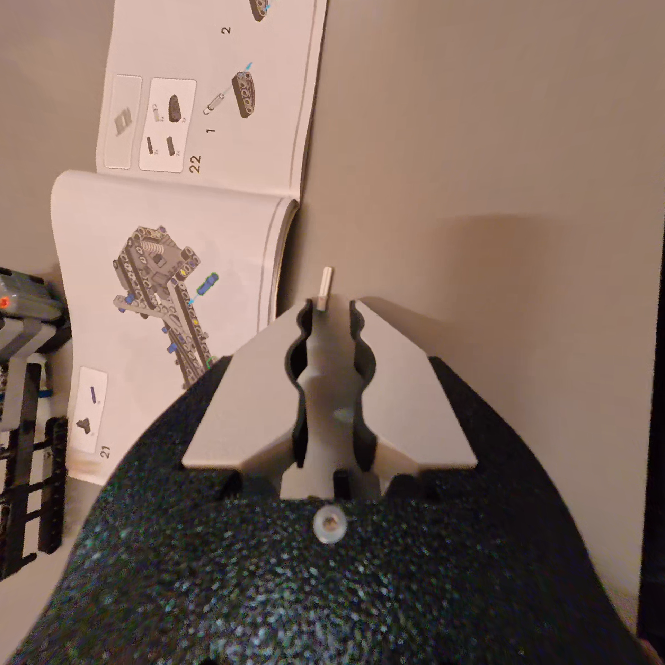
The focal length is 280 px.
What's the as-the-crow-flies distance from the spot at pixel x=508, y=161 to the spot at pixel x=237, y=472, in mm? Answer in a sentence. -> From the spot at pixel x=508, y=161 to the spot at pixel x=237, y=472 it is 179 millimeters.
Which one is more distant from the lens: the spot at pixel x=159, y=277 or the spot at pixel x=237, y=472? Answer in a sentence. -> Between the spot at pixel x=159, y=277 and the spot at pixel x=237, y=472, the more distant from the lens is the spot at pixel x=159, y=277.
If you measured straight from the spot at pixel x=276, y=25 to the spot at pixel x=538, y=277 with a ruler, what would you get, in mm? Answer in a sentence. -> The direct distance between the spot at pixel x=276, y=25 and the spot at pixel x=538, y=277 works out to 195 millimeters.
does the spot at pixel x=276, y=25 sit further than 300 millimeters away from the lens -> no
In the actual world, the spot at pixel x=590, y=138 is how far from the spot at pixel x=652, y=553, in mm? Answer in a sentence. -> The Euclidean distance from the spot at pixel x=590, y=138 to the spot at pixel x=652, y=553 measures 207 millimeters.
